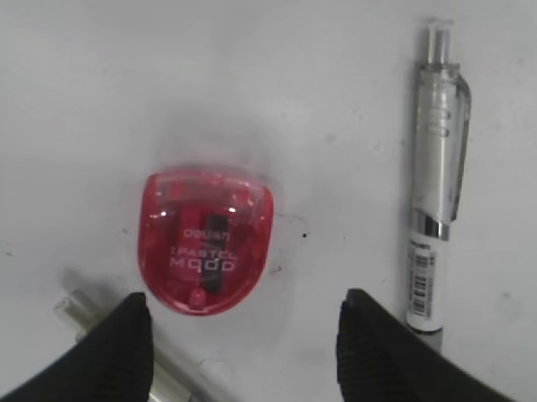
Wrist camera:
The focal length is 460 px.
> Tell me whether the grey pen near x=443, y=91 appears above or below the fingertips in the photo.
above
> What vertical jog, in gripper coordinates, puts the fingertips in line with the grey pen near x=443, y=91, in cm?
up by 5.0 centimetres
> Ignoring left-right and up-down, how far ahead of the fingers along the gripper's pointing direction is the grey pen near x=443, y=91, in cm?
2.7 centimetres
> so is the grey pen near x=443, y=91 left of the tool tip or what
no
